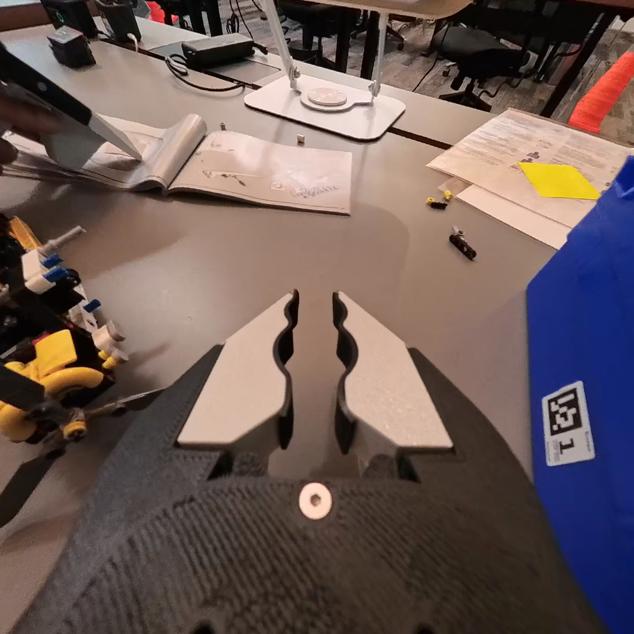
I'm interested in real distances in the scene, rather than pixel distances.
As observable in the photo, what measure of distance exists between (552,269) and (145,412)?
264mm

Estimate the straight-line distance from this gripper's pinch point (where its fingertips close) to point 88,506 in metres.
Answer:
0.121

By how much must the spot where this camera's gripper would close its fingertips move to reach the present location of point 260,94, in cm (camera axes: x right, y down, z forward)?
(-9.1, -34.1, 27.3)

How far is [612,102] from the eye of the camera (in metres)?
1.878

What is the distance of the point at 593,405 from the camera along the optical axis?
0.128 m

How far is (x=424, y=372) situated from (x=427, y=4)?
37.5cm

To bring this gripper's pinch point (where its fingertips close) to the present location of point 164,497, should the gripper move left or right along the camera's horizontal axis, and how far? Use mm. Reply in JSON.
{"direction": "left", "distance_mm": 31}

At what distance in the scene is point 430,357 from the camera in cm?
19.2

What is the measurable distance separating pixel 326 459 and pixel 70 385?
0.130 m

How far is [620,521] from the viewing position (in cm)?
10.0

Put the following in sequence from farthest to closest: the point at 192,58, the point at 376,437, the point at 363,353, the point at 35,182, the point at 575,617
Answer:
the point at 192,58
the point at 35,182
the point at 363,353
the point at 376,437
the point at 575,617

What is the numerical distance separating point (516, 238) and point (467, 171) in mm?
125

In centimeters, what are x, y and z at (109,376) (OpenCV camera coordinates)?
(-10.1, 2.9, 13.0)

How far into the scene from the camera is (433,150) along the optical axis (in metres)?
0.365

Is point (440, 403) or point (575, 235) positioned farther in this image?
point (575, 235)

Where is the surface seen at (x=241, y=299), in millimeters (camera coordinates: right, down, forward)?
(-60, -14, 212)

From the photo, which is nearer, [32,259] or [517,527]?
[517,527]

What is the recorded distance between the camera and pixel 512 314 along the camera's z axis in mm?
217

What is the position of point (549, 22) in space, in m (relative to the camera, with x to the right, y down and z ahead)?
(0.935, -1.184, 1.071)

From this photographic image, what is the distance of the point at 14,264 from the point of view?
5.64 inches

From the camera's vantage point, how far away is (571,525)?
0.120 metres

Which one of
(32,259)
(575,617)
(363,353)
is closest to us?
(575,617)

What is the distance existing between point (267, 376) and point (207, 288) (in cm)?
15.9

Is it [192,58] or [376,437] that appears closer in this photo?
[376,437]

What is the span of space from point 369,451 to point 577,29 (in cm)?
177.5

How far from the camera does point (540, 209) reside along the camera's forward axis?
300mm

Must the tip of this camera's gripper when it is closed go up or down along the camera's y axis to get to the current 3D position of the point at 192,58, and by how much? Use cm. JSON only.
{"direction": "up", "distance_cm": 45.2}
